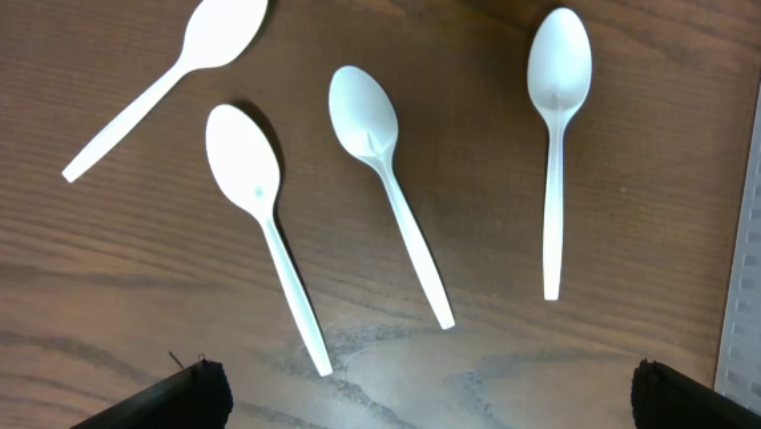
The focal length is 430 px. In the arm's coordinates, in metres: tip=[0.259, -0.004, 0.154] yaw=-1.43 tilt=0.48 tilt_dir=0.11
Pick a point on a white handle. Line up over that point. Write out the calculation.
White handle: at (293, 287)
Where the gripper would land: (420, 294)
Gap right in the picture ≈ -0.076 m
Gap up in the picture ≈ 0.004 m
Picture right, in the arm's axes = (cos(yaw), sin(yaw)) = (cos(-1.43), sin(-1.43)) = (0.140, -0.990)
Picture up, in the arm's axes = (-sin(yaw), cos(yaw)) = (0.990, 0.140)
Move = gap right * picture right + gap up * picture up = -0.076 * (0.140, -0.990) + 0.004 * (0.990, 0.140) = (-0.007, 0.076) m
Target = tip + move = (0.259, -0.004) + (-0.007, 0.076) = (0.252, 0.072) m
Length of the move = sqrt((-0.007)^2 + 0.076^2) = 0.076 m
Lined up to begin with (within 0.02 m)? 0.076 >= 0.02, so no
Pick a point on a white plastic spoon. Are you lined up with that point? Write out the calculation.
White plastic spoon: at (242, 160)
Where the gripper would land: (420, 294)
Gap right in the picture ≈ -0.104 m
Gap up in the picture ≈ 0.078 m
Picture right, in the arm's axes = (cos(yaw), sin(yaw)) = (cos(-1.43), sin(-1.43)) = (0.140, -0.990)
Picture up, in the arm's axes = (-sin(yaw), cos(yaw)) = (0.990, 0.140)
Move = gap right * picture right + gap up * picture up = -0.104 * (0.140, -0.990) + 0.078 * (0.990, 0.140) = (0.063, 0.114) m
Target = tip + move = (0.259, -0.004) + (0.063, 0.114) = (0.322, 0.110) m
Length of the move = sqrt(0.063^2 + 0.114^2) = 0.130 m
Lined up (within 0.02 m)? 0.130 >= 0.02, so no
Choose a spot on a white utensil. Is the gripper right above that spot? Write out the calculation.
White utensil: at (363, 119)
Where the gripper would land: (420, 294)
Gap right in the picture ≈ -0.034 m
Gap up in the picture ≈ 0.104 m
Picture right, in the arm's axes = (cos(yaw), sin(yaw)) = (cos(-1.43), sin(-1.43)) = (0.140, -0.990)
Picture up, in the arm's axes = (-sin(yaw), cos(yaw)) = (0.990, 0.140)
Move = gap right * picture right + gap up * picture up = -0.034 * (0.140, -0.990) + 0.104 * (0.990, 0.140) = (0.098, 0.048) m
Target = tip + move = (0.259, -0.004) + (0.098, 0.048) = (0.357, 0.044) m
Length of the move = sqrt(0.098^2 + 0.048^2) = 0.109 m
Lined up (within 0.02 m)? 0.109 >= 0.02, so no
